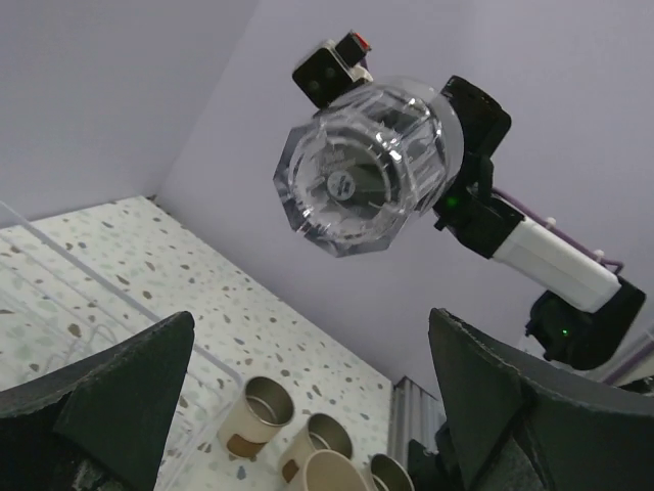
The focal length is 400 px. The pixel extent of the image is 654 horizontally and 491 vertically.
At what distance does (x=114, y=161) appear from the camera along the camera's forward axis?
724 mm

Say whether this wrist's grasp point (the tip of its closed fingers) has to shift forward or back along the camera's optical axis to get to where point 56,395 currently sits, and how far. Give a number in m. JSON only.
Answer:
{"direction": "back", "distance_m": 0.073}

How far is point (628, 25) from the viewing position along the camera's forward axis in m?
0.669

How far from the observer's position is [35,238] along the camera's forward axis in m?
0.603

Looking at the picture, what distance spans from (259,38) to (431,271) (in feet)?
2.001

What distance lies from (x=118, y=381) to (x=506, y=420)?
8.9 cm

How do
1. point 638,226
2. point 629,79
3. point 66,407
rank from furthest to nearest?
point 638,226 > point 629,79 > point 66,407

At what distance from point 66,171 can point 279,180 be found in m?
0.617

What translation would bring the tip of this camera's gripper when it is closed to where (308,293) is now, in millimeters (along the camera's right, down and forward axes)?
(-52, 80, 794)

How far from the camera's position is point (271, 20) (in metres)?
0.800

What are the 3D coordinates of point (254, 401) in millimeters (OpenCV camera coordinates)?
(-109, 211, 550)

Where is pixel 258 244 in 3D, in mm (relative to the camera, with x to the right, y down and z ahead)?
(-177, -9, 936)

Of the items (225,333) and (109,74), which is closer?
(109,74)

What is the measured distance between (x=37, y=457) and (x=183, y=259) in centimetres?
77.2

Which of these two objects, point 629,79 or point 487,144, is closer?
point 487,144

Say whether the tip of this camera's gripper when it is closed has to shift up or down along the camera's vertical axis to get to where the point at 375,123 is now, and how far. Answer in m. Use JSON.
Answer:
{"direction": "up", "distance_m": 0.077}

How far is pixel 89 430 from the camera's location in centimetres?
8.2

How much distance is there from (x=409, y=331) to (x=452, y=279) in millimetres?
159

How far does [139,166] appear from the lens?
2.650 feet

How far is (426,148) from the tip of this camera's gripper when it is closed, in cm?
9.1

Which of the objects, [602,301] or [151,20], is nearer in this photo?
[602,301]

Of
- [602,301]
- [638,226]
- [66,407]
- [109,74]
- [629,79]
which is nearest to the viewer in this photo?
[66,407]

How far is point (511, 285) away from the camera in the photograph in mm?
842

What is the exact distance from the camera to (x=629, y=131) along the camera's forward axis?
2.335 feet

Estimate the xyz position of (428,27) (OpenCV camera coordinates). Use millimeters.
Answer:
(177, -412, 735)

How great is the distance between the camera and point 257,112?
858mm

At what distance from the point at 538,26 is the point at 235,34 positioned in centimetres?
57.0
